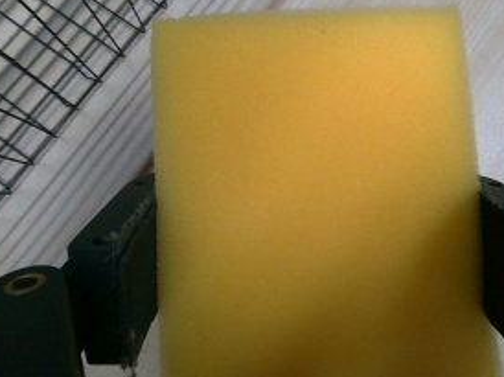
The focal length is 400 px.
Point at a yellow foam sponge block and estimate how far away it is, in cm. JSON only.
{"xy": [313, 197], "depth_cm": 7.9}
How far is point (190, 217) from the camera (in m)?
0.08
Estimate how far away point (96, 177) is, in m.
0.15
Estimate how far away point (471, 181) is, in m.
0.08
